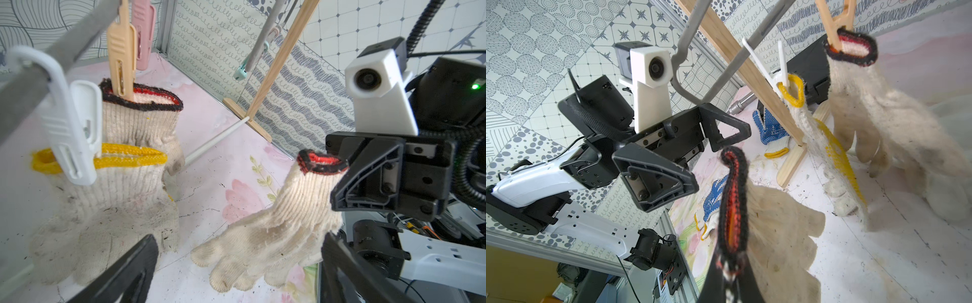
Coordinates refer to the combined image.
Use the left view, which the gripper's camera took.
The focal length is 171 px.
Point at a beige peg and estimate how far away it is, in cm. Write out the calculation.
Pixel: (122, 51)
Endpoints: (108, 51), (137, 50)
Apparent size = √((137 − 108)² + (51 − 50)²) = 29 px
True size ≈ 2.0 cm
Depth = focal length × true size ÷ apparent size = 171 × 2.0 ÷ 29 = 11.8 cm
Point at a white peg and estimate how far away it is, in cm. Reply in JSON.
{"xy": [70, 125], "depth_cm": 7.9}
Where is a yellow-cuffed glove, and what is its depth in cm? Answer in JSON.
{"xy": [104, 188], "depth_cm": 12.4}
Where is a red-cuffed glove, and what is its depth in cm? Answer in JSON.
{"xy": [142, 123], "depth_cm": 16.4}
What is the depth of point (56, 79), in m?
0.065
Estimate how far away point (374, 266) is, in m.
0.297
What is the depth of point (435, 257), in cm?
27.4
